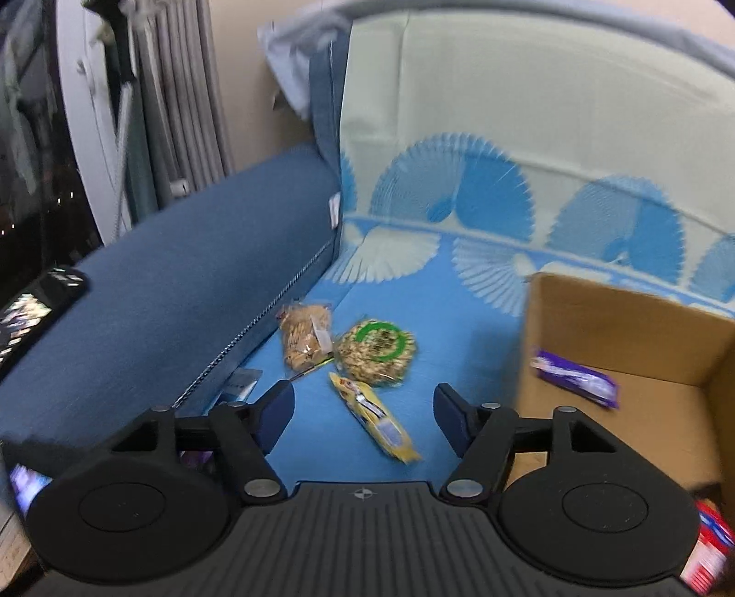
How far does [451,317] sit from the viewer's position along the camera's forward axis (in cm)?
44.8

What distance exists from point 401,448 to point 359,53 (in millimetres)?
598

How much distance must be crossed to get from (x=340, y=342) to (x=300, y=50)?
23.13 inches

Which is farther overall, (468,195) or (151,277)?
(468,195)

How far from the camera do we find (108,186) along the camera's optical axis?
774 millimetres

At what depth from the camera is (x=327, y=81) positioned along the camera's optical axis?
1.672ft

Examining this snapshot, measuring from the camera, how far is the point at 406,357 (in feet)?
1.188

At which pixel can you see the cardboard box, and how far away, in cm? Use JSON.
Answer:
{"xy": [643, 322], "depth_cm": 26.0}

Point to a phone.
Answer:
[32, 317]

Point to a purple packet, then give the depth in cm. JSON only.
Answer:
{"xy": [574, 379], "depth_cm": 28.6}

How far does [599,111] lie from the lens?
375mm

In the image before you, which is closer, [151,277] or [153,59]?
[151,277]

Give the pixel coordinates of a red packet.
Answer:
(708, 542)

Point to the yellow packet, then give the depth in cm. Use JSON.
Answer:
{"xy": [372, 416], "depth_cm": 30.7}

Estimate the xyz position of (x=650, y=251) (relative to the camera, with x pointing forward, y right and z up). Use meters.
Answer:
(0.425, 0.484, 0.096)

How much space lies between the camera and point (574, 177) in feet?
1.435

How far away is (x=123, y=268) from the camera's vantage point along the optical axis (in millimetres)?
279

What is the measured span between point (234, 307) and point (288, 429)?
151 millimetres

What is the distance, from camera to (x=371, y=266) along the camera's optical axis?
556mm

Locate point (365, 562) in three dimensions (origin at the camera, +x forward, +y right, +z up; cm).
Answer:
(4.0, 0.0, -3.7)

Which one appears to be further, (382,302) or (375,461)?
(382,302)

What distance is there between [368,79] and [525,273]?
417 millimetres
